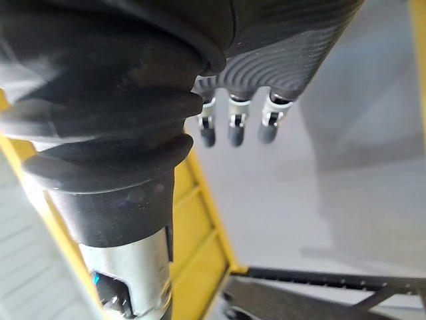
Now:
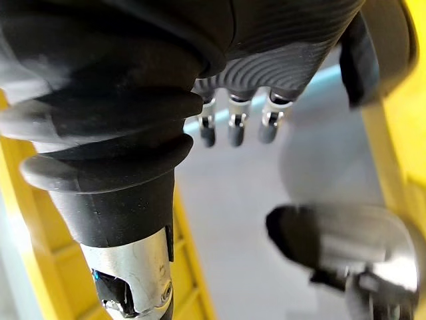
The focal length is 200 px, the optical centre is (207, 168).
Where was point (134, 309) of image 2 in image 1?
on the gripper
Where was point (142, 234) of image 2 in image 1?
on the gripper
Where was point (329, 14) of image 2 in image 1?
on the gripper
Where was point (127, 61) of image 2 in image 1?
on the gripper
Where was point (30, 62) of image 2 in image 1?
on the gripper
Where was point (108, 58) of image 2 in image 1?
on the gripper
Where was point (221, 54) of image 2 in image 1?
on the gripper
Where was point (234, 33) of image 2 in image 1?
on the gripper
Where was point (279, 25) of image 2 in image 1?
on the gripper
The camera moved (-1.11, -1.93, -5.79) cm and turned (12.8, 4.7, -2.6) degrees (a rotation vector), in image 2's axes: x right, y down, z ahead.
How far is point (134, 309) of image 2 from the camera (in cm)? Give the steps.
In image 1: it moves with the camera, so can't triangulate
Estimated depth ≈ 7.8 cm
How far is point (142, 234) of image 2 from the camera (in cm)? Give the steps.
In image 1: it moves with the camera, so can't triangulate
Estimated depth ≈ 7.2 cm
